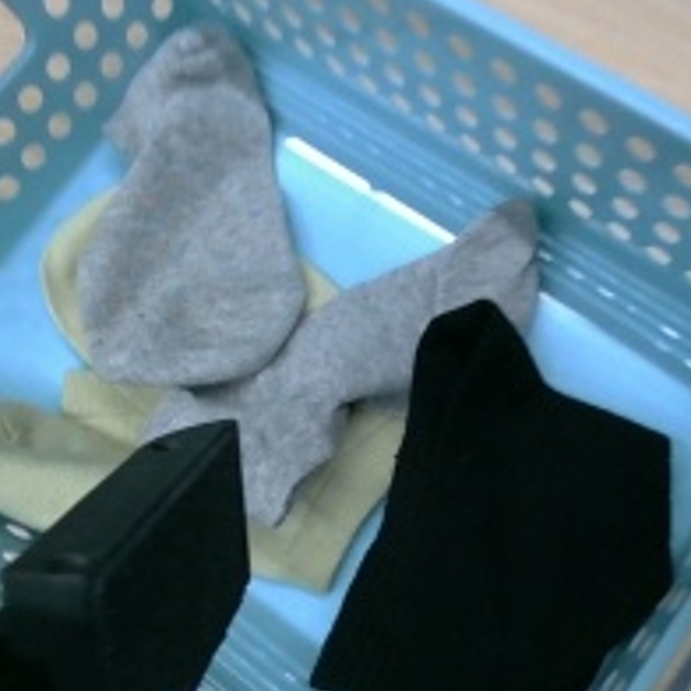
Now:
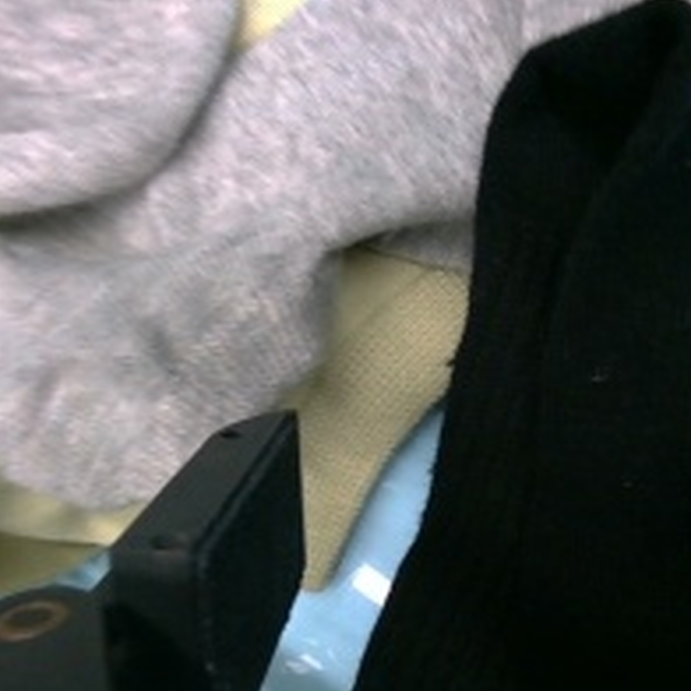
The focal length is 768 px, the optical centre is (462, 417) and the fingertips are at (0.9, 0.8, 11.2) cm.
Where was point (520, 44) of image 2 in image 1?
[434, 314]
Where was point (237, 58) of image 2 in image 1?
[304, 318]
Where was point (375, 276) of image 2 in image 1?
[363, 422]
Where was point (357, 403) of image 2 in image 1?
[351, 485]
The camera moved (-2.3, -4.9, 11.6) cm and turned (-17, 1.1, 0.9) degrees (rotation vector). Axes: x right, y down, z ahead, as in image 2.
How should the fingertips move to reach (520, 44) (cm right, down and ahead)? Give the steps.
In image 1: (434, 314)
Lens distortion: small
Corrected for the turn = (434, 314) rotated by (17, -1.1, -0.9) degrees = (412, 65)
Parallax in x = 412 − 520 = -108 px
Pixels from centre = 412 − 462 = -50 px
Depth = (focal length × move right − pixels from centre × move ahead) ÷ parallax = (768 × (-2.3) − (-50) × 11.6) ÷ (-108) = (-1766.4 − (-580)) ÷ (-108) = -1186.4 ÷ (-108) = 11.0 cm
Right of the camera = (x − centre x) × depth ÷ focal length = (520 − 462) × 11.0 ÷ 768 = 0.8 cm
Down from the camera = (y − centre y) × depth ÷ focal length = (44 − 417) × 11.0 ÷ 768 = -5.3 cm
Offset = (right, down, depth) − fingertips = (0.8, -5.3, 11.0) − (0.9, 0.8, 11.2) = (-0.1, -6.1, -0.2) cm
Would closing now pinch that exact spot? no
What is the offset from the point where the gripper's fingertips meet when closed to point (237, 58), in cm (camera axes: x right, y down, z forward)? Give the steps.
In image 1: (304, 318)
Lens distortion: small, but the parallax is too slight for a reliable depth
Depth ≈ 12.4 cm
Right of the camera = (x − centre x) × depth ÷ focal length = (237 − 462) × 12.4 ÷ 768 = -3.6 cm
Down from the camera = (y − centre y) × depth ÷ focal length = (58 − 417) × 12.4 ÷ 768 = -5.8 cm
Offset = (right, down, depth) − fingertips = (-3.6, -5.8, 12.4) − (0.9, 0.8, 11.2) = (-4.5, -6.6, 1.2) cm
Would closing now pinch that exact spot? no
